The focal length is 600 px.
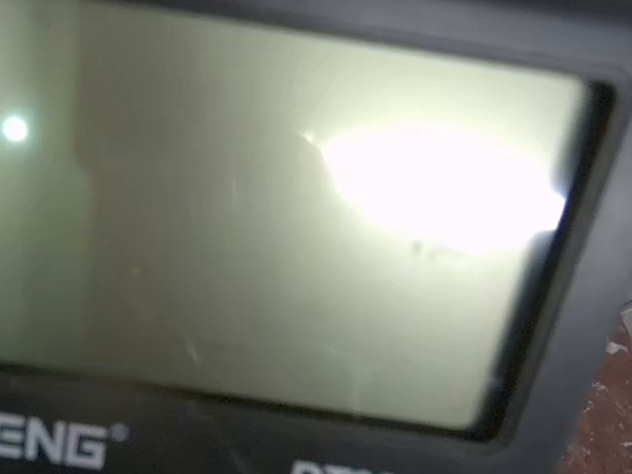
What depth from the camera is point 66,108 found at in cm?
4.9

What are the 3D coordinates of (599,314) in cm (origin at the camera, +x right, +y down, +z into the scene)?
(2.5, 0.7, 6.7)

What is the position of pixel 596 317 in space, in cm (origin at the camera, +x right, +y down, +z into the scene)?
(2.5, 0.8, 6.7)

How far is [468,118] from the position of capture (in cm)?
6.0

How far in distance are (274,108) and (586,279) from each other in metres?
0.033

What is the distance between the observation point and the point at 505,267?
0.064 m

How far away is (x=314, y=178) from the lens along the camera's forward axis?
0.057 metres

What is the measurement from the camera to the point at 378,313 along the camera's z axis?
6.1cm

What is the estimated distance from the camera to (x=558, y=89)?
6.2 centimetres

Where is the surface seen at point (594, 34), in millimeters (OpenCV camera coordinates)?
(22, -16, 62)

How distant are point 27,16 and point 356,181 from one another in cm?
3.2

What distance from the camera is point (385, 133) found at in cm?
5.8

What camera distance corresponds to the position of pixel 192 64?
0.052 meters

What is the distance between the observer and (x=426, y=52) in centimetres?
5.8
